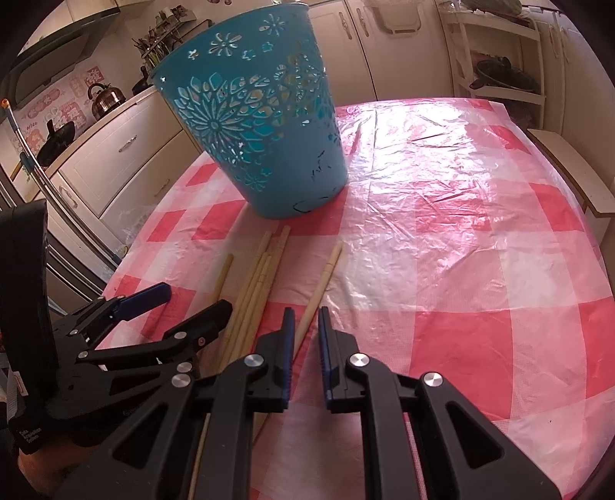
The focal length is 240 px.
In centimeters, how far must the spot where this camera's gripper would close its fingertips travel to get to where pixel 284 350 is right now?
4.2

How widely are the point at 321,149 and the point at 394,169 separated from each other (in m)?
0.074

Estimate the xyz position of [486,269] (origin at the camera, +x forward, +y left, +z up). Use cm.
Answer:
(10.7, -10.3, -0.7)

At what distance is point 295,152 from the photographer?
0.151 meters

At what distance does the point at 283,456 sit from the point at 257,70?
8.05 inches

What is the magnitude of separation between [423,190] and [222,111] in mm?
154

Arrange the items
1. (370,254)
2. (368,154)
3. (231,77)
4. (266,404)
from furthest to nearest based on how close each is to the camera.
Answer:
(368,154), (370,254), (231,77), (266,404)

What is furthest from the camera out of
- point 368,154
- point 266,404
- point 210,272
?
point 368,154

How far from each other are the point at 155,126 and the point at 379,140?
1.349m

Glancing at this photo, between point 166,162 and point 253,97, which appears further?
point 166,162

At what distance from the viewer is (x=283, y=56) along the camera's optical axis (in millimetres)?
100

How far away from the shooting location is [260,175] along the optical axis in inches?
6.33

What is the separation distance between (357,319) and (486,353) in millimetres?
73

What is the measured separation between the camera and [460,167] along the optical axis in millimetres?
164

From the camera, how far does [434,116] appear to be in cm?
22.9

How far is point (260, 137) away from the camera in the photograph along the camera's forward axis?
0.443 feet

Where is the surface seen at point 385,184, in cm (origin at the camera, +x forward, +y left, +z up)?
(18.3, -6.5, 6.1)

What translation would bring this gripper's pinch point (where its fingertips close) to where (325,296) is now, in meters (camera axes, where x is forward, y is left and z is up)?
(0.010, -0.010, 0.013)

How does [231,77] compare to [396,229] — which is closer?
[231,77]

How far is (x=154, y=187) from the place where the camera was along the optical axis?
103.5 centimetres

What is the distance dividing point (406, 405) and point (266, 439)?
76 mm

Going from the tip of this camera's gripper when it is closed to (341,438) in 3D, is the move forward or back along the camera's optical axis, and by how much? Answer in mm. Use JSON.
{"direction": "back", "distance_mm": 44}

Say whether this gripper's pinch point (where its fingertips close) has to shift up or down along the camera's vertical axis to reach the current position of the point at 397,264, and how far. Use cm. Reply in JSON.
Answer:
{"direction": "up", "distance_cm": 3.2}

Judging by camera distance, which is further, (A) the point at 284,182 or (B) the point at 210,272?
(B) the point at 210,272

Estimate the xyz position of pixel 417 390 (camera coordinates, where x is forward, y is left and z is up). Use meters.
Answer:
(0.067, -0.038, -0.046)

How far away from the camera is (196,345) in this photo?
112mm

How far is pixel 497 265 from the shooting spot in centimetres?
10.5
